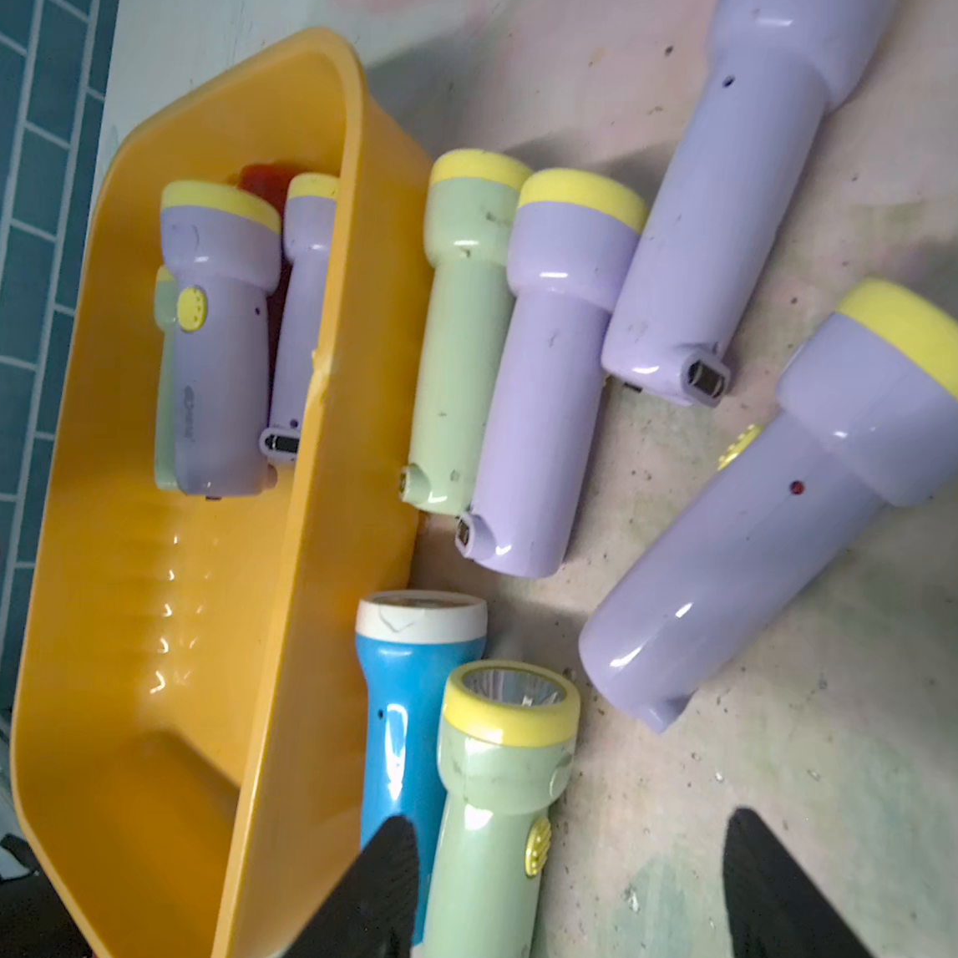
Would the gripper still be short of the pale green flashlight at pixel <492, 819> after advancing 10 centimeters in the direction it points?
No.
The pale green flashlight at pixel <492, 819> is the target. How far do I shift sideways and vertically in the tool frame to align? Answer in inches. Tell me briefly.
The gripper should go 0.8 inches left and 2.8 inches down.
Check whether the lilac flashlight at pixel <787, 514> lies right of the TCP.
Yes.
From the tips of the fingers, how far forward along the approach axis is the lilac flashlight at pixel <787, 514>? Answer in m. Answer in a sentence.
Only counting the approach direction, the lilac flashlight at pixel <787, 514> is forward of the fingertip plane by 0.061 meters.
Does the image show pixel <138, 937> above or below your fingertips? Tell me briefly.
In the image, pixel <138, 937> is below the fingertips.
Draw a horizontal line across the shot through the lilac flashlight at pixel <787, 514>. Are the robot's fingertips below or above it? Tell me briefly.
The robot's fingertips appear below the lilac flashlight at pixel <787, 514> in the shot.
